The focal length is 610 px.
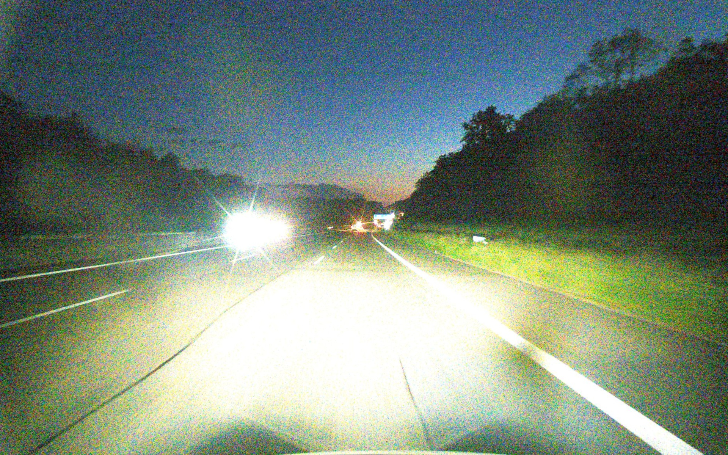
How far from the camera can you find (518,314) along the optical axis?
445 inches

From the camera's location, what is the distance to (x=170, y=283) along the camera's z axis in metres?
15.7

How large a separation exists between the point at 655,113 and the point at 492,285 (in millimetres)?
8878

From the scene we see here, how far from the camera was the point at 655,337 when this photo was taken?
29.8ft

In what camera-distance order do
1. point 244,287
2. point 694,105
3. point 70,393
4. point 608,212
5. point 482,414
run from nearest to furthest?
1. point 482,414
2. point 70,393
3. point 244,287
4. point 694,105
5. point 608,212

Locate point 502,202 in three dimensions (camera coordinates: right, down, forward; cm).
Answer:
(952, -148, 4389)

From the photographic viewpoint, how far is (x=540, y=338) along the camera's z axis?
28.9 feet

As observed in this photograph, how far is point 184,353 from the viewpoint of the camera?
7.32 m

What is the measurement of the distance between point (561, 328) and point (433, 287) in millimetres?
6476

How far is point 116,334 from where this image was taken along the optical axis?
28.0 ft

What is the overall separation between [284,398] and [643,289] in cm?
919

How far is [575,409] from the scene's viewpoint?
5.32 m

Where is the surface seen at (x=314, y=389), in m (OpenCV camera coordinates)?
(-0.53, 1.50, 5.81)

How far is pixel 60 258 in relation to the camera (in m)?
22.4

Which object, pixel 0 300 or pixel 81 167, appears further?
pixel 81 167

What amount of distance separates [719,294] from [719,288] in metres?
0.11

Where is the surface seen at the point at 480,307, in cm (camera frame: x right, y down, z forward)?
(220, 159, 1216)

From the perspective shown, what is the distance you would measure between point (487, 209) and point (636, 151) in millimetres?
25667

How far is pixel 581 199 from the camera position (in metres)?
28.4

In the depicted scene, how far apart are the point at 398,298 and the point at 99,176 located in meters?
73.0

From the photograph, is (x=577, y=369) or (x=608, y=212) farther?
(x=608, y=212)

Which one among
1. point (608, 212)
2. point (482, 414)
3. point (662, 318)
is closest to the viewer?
point (482, 414)
